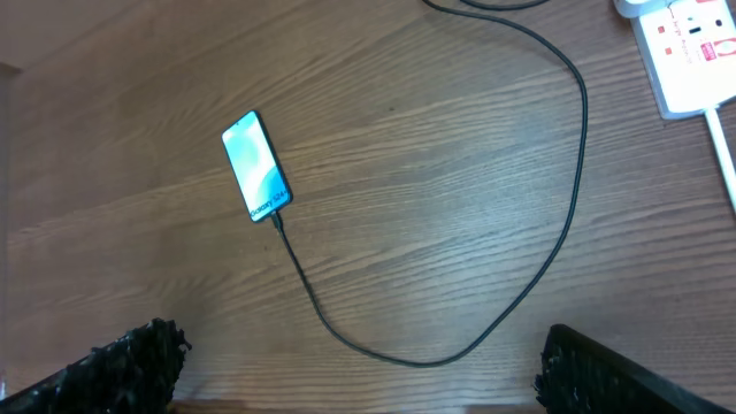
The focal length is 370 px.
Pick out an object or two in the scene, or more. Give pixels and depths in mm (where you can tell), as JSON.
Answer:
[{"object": "narrow dark margin", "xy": [0, 286]}, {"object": "table", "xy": [437, 207], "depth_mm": 441}]

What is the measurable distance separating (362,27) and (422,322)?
1.287 feet

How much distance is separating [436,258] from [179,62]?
1.833 ft

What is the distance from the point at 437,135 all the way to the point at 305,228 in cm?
21.5

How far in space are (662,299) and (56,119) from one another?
42.56 inches

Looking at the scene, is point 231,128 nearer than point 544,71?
No

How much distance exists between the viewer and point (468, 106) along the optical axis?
0.437 metres

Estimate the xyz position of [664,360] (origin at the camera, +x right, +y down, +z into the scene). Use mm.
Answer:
(276, 143, 341)

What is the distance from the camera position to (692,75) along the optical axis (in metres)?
0.332

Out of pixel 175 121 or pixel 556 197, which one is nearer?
pixel 556 197

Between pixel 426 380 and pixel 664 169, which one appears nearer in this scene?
pixel 664 169

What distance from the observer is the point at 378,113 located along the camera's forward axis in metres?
0.484

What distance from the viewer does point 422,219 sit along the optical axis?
0.447 meters

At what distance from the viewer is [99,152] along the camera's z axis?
2.374 feet

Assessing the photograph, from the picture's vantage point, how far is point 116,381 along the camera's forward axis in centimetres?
7.1

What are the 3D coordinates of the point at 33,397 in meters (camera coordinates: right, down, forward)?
(-0.051, 0.030, 0.057)

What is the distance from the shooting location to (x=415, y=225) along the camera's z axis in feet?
1.474

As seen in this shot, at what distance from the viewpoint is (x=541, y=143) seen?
40.1cm
